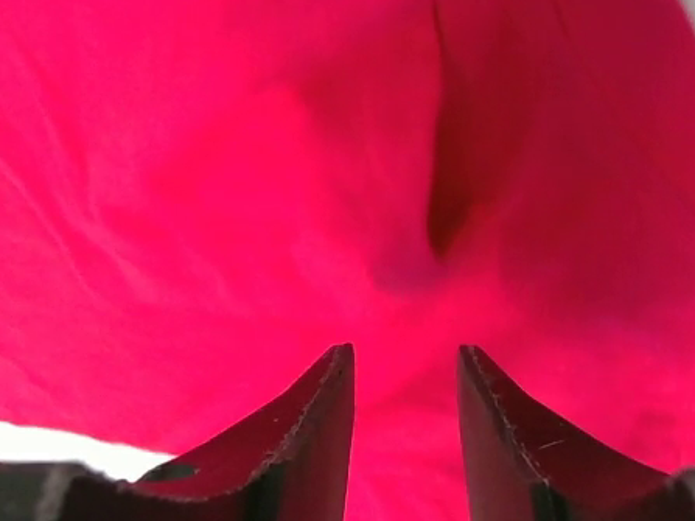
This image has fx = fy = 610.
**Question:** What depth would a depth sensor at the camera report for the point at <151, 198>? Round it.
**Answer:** 20 cm

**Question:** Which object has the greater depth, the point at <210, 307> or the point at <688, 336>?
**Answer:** the point at <210, 307>

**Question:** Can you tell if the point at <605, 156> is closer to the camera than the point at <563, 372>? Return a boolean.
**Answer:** true

